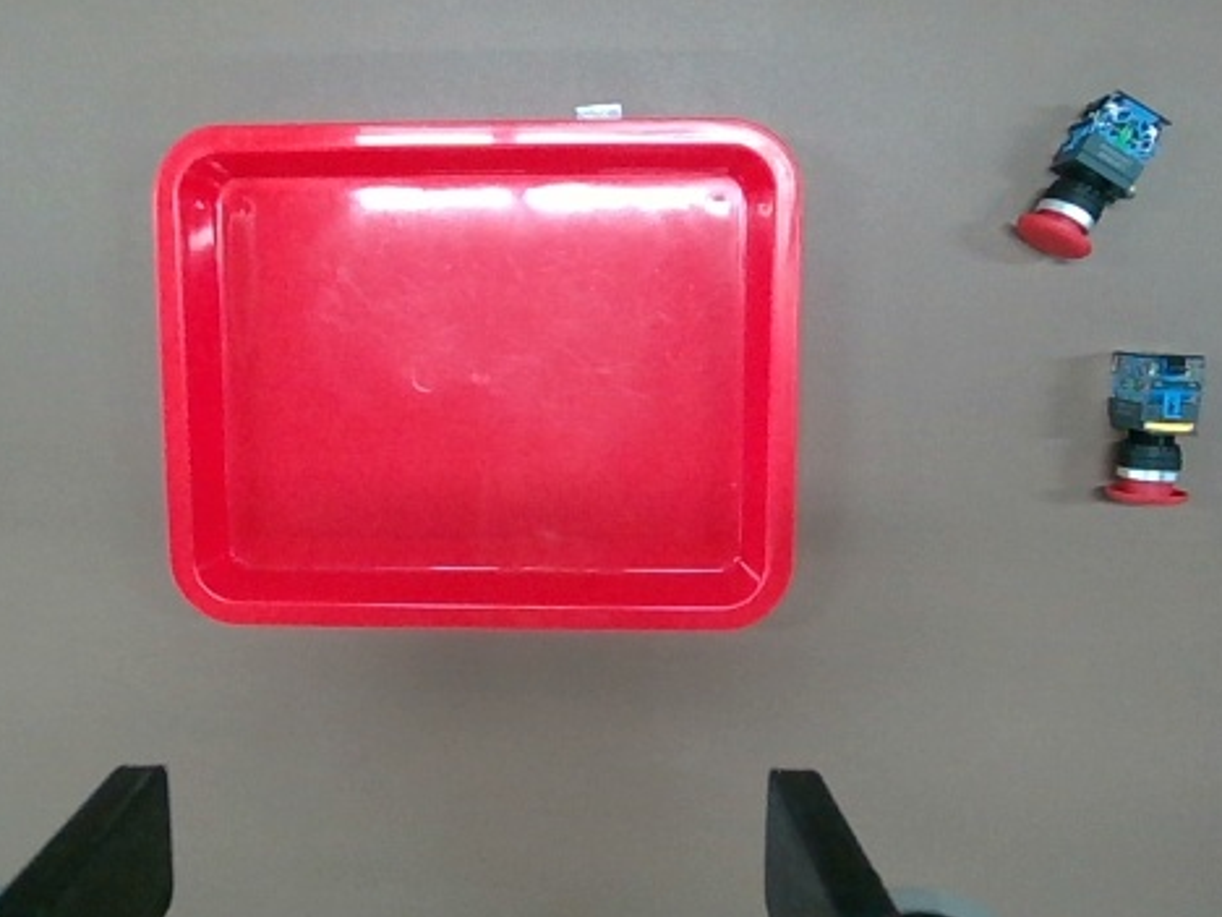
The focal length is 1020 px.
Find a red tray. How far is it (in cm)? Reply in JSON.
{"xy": [476, 374], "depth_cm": 56.9}
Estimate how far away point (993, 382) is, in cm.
56.4
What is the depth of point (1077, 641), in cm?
57.7
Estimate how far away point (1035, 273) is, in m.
0.552
